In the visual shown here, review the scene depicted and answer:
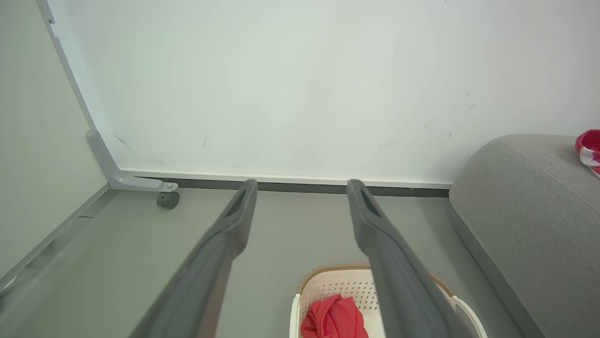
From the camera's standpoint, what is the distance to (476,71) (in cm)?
60.0

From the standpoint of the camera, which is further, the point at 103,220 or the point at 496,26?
the point at 103,220

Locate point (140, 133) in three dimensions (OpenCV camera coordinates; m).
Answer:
(-0.493, -0.138, 0.676)

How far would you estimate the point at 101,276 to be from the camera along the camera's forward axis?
20.79 inches

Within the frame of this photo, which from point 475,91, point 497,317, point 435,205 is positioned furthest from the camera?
point 435,205

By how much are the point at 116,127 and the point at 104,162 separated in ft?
0.365

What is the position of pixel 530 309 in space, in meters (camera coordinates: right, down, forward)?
(0.463, 0.266, 0.423)

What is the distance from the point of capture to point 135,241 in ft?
2.000

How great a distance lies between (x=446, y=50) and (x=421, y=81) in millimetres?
90

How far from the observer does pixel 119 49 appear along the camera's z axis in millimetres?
544

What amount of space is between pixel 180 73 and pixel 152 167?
0.340 meters

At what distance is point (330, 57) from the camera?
576 mm

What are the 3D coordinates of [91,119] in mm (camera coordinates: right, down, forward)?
(-579, -161, 594)

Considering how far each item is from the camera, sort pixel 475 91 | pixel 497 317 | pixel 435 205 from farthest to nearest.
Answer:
pixel 435 205 → pixel 475 91 → pixel 497 317

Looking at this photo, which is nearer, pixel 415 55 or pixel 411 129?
pixel 415 55

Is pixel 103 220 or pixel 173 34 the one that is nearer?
pixel 173 34

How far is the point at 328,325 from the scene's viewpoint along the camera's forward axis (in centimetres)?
43.3

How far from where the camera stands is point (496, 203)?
52.2cm

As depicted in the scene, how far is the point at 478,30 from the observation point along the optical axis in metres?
0.542

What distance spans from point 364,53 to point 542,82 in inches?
21.49

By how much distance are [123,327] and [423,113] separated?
3.044 ft

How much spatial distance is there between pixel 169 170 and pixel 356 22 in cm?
70.6

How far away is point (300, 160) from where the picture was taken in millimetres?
752
